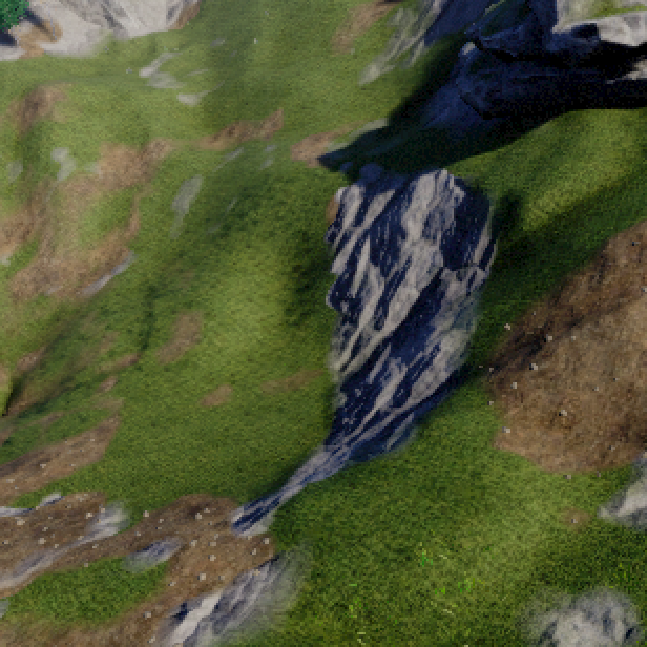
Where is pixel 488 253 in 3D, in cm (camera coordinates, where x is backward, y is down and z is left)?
(-3187, -318, -740)

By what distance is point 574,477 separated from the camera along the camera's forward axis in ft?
68.8

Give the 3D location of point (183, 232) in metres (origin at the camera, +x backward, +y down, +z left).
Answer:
(-48.44, -6.60, 10.36)

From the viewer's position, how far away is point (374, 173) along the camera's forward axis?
41114 millimetres

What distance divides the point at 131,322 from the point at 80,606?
2342cm

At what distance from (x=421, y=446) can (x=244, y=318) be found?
1869 cm

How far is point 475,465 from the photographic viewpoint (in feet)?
71.1

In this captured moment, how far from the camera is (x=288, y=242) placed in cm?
4286

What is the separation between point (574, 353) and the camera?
2434 cm

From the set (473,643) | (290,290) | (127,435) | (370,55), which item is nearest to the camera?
(473,643)

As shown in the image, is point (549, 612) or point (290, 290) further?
point (290, 290)

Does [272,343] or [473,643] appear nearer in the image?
[473,643]

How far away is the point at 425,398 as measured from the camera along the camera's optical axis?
27.5 metres

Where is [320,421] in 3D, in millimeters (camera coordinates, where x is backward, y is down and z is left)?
(-31096, 4563, 278)

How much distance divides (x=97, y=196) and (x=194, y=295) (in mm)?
17282

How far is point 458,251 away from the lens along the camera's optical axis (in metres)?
33.2

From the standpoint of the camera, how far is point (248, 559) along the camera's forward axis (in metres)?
21.7

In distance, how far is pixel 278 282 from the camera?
41.7 meters

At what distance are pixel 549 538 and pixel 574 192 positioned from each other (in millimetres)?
16598

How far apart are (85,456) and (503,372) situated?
1935cm

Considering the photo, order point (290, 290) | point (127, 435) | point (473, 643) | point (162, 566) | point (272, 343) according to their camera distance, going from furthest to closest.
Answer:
point (290, 290) > point (272, 343) > point (127, 435) > point (162, 566) > point (473, 643)

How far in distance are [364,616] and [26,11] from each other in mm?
71529
